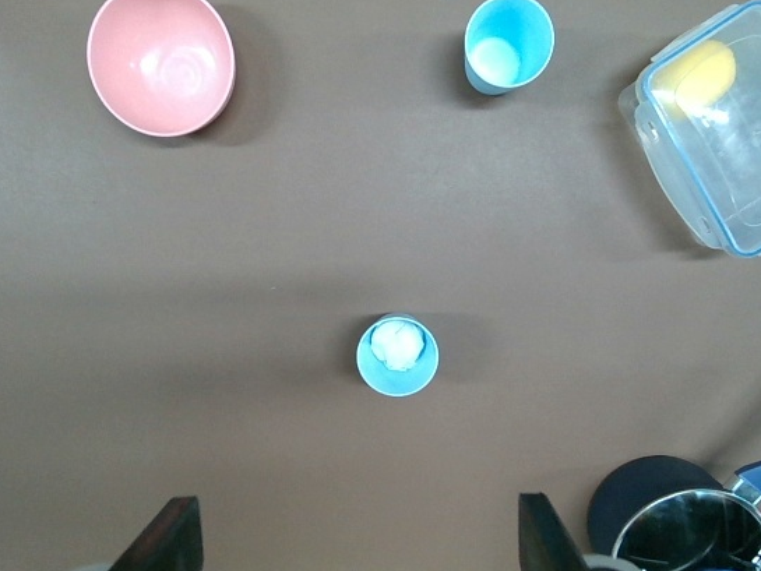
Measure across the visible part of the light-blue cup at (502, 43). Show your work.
Physical span ≈ 8.1 cm
Edges: (465, 43), (553, 43)
Span in pixels = 553 - 465 = 88 px
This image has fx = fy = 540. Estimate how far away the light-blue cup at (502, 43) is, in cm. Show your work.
Depth = focal length × physical span / span in pixels = 540 × 8.1 / 88 = 49.7 cm
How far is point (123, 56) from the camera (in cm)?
51.3
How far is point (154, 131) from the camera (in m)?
0.513
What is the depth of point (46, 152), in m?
0.556
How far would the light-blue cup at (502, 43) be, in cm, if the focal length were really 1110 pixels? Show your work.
Depth = focal length × physical span / span in pixels = 1110 × 8.1 / 88 = 102.2 cm
